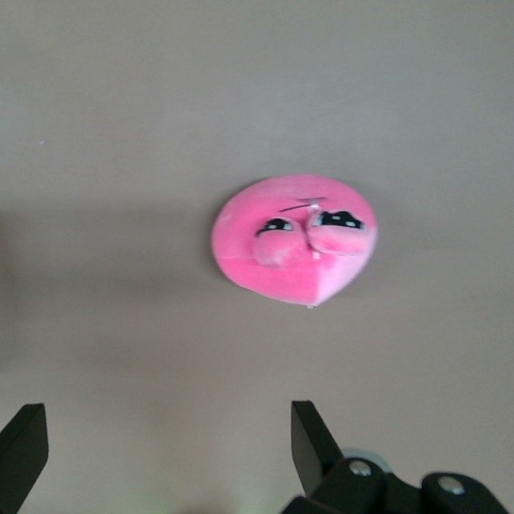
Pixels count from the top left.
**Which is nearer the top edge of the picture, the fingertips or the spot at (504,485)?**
the fingertips

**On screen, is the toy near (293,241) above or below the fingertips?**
above

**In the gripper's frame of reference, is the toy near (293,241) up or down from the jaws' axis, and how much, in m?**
0.050 meters up

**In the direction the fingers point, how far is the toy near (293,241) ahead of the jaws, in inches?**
8.8 inches

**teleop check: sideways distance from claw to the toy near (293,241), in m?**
0.101 meters to the right

